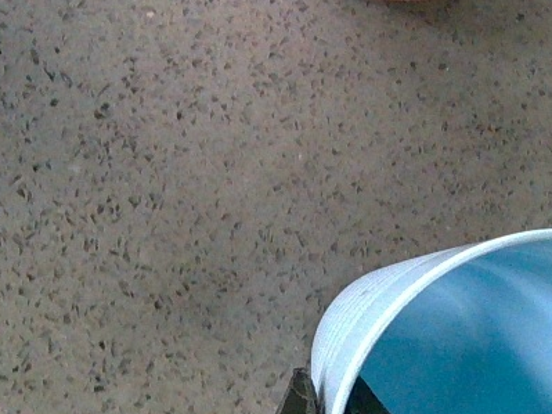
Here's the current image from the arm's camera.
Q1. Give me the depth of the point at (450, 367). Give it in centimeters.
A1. 15.3 centimeters

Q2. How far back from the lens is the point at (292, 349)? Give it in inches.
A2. 6.2 inches

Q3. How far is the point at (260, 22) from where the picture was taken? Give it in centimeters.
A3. 17.1 centimeters

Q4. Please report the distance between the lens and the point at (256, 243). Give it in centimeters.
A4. 16.1 centimeters

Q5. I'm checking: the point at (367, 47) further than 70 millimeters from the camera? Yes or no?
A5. yes

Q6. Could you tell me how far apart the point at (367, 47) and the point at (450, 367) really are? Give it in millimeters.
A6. 101 millimeters

